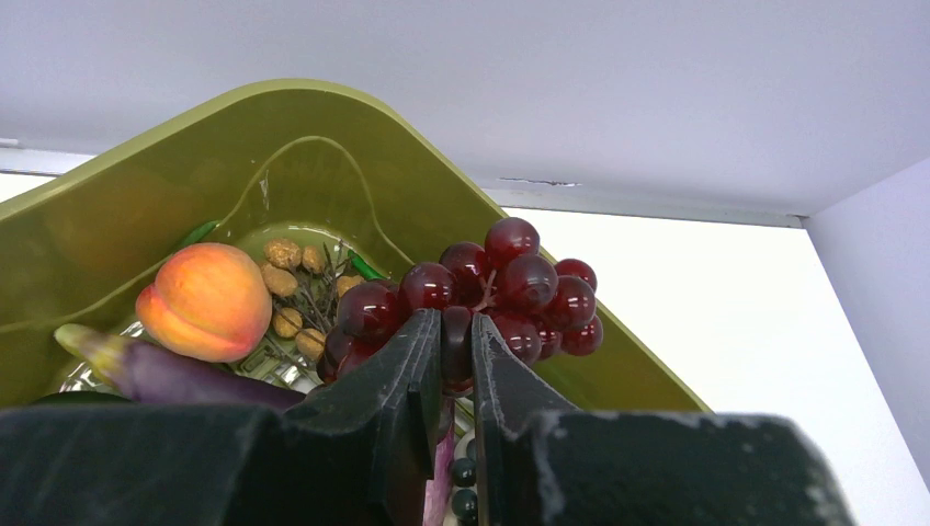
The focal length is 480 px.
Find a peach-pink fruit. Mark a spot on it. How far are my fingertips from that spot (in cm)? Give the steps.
Where the fingertips would meet: pixel (456, 321), depth ≈ 14.9 cm
Peach-pink fruit: pixel (204, 304), depth ≈ 27.7 cm
Forward = object depth - fingertip depth = 27.7 - 14.9 = 12.8 cm
Right of the fingertips ≈ -15.2 cm
Down from the fingertips ≈ 0.4 cm
Total distance = √(forward² + right² + down²) = √(12.8² + (-15.2)² + 0.4²) = 19.9 cm
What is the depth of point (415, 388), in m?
0.089
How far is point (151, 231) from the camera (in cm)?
27.5
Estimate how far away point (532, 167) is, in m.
0.525
